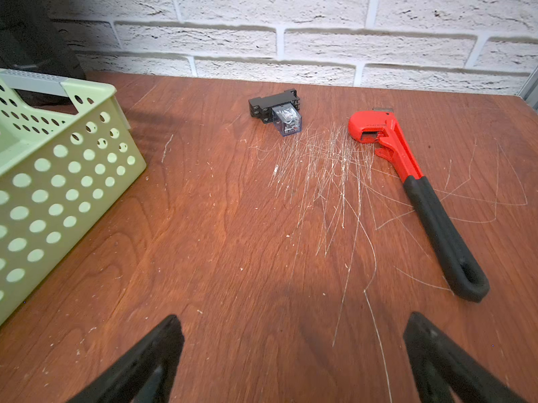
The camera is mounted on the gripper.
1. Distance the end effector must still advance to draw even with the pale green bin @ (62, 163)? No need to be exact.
0.10 metres
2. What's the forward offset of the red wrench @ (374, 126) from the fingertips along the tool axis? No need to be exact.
0.21 metres
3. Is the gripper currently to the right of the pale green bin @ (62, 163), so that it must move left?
Yes
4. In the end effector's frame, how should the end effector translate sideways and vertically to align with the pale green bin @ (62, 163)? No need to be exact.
Left by 0.17 metres; up by 0.03 metres
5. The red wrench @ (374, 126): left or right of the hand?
Right
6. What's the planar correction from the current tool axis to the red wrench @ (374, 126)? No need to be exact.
Right by 0.10 metres; up by 0.04 metres
